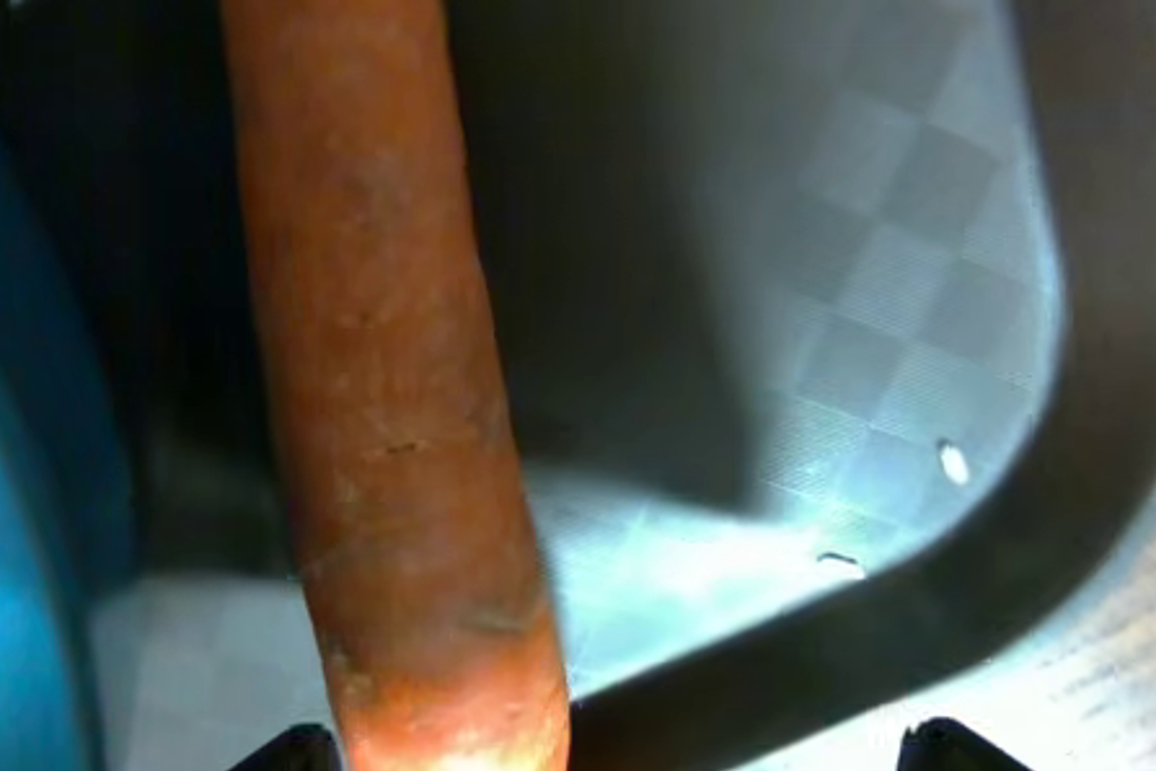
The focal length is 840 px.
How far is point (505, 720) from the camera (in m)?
0.096
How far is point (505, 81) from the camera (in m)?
0.096
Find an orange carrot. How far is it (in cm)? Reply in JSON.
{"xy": [391, 389], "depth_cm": 8.3}
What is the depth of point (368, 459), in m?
0.084
